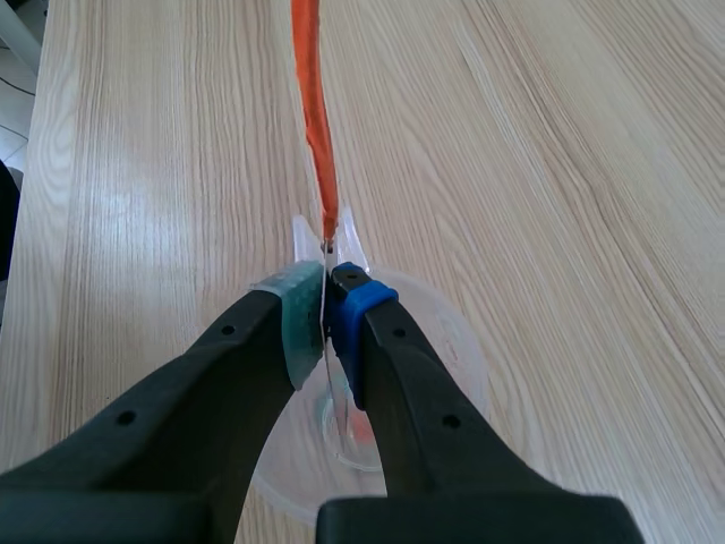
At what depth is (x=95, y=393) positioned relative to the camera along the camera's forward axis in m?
0.25

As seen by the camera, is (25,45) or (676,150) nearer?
(676,150)

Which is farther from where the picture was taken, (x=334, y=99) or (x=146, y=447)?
(x=334, y=99)

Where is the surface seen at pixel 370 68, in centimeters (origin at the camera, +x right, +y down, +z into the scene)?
(0.1, -16.0, 35.1)

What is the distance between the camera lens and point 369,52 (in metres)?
0.36

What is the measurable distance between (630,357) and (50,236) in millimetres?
370

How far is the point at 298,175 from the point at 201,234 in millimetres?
77

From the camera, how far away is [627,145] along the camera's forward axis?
1.001 ft

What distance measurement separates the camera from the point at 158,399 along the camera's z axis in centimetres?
6.7

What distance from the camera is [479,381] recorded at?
24.3 cm

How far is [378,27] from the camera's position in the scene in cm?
37.2

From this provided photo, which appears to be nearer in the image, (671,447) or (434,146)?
(671,447)

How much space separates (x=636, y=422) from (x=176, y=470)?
24.0 cm

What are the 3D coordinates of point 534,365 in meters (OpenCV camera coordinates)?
(0.091, 0.053, 0.245)

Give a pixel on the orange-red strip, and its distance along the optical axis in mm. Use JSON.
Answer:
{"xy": [315, 126], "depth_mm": 106}

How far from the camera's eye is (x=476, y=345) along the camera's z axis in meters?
0.25

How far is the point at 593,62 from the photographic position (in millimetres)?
341

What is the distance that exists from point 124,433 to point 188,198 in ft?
0.88
